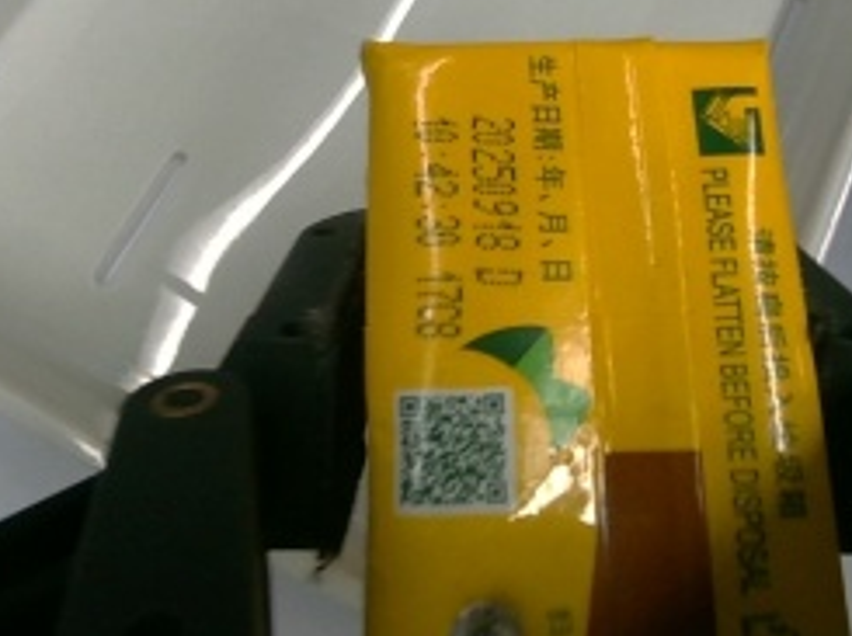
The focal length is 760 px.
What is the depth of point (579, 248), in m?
0.074
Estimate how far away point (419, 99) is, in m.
0.077
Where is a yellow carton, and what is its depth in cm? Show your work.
Position in the image: (599, 467)
Opposite edges: (372, 342), (806, 339)
Apparent size = √((806 − 372)² + (342 − 339)²) = 434 px
Actual size ≈ 4.3 cm
Depth = focal length × actual size ÷ apparent size = 760 × 4.3 ÷ 434 = 7.5 cm
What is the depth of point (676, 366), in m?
0.072
